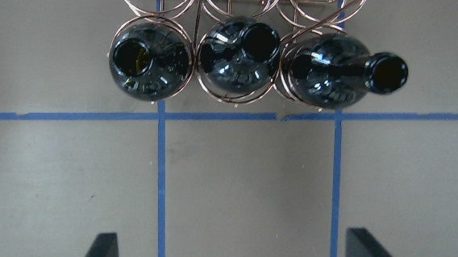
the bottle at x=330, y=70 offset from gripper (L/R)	right by 3.8 inches
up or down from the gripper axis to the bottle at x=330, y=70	up
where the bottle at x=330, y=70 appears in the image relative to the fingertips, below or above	above
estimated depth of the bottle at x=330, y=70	12.5 inches
